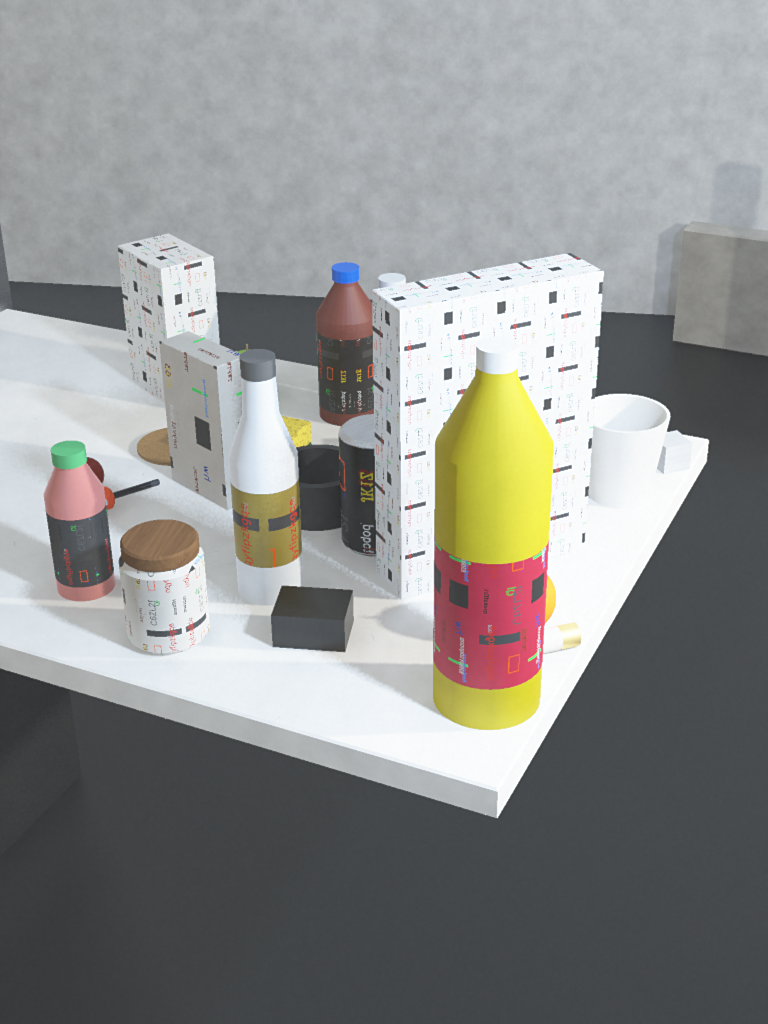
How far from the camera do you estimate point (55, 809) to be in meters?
2.270

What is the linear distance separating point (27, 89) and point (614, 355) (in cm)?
176.9

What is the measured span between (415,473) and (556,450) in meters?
0.144

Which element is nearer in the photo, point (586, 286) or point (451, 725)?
point (451, 725)

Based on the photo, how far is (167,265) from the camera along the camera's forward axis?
158.3cm

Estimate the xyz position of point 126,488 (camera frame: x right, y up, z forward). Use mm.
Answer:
(-260, 24, 1462)

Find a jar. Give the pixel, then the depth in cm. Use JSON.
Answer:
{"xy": [163, 586], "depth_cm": 119.8}

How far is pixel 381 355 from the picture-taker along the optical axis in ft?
4.014

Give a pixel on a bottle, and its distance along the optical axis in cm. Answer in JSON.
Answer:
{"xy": [78, 526], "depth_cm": 127.4}

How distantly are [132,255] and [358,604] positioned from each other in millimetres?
551

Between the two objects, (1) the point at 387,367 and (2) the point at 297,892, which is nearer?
(1) the point at 387,367

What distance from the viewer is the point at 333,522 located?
1415 millimetres

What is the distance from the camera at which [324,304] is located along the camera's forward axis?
1.568 m

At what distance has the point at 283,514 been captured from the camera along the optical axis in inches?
49.67

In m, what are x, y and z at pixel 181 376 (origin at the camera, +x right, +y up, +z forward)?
(-0.200, 0.134, 1.425)

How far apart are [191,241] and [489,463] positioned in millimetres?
3249

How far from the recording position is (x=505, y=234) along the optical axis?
3968mm

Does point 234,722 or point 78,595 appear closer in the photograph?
point 234,722

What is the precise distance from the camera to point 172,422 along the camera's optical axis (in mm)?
1468
